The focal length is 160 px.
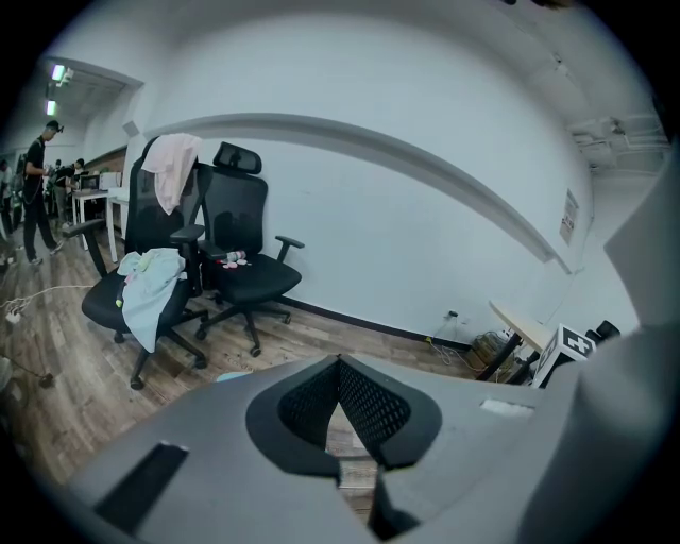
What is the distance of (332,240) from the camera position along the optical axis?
122.2 cm

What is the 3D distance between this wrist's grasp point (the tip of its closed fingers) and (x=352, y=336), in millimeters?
1314

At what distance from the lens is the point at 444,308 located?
135.5 cm

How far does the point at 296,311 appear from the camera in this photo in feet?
4.628

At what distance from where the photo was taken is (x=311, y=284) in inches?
54.02

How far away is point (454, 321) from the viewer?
140.0cm

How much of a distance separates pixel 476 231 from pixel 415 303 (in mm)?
824

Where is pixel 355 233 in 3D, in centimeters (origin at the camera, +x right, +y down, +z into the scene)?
(12.7, -31.2, 118.7)

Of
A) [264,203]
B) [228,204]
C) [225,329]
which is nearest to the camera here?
[228,204]

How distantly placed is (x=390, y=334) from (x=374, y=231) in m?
1.002

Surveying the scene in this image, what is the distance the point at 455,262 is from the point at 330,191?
117.1 centimetres

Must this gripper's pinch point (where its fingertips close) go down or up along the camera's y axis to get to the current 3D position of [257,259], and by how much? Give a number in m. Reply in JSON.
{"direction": "up", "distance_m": 0.160}

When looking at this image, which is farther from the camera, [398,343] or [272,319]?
[398,343]

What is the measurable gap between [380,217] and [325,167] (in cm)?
54.6

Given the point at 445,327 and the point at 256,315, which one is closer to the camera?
the point at 256,315

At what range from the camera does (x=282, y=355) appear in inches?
37.39

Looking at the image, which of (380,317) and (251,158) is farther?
(380,317)

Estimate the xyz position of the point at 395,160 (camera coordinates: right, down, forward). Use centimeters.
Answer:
(40.9, -81.4, 97.2)

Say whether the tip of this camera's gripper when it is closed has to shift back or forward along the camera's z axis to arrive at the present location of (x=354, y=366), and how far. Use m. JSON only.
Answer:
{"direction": "back", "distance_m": 0.019}

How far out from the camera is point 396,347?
1324 mm

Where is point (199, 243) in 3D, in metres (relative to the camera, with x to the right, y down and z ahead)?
(-0.668, -0.147, 0.619)

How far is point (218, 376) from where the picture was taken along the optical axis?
0.659 m

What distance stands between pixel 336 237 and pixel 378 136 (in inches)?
30.57

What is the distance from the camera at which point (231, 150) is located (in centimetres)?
76.9

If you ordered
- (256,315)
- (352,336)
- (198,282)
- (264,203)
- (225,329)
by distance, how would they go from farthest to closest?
(352,336) > (256,315) > (264,203) > (225,329) > (198,282)

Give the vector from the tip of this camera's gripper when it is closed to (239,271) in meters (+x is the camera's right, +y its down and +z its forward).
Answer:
(-0.606, -0.071, 0.770)

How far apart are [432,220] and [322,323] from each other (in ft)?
4.077
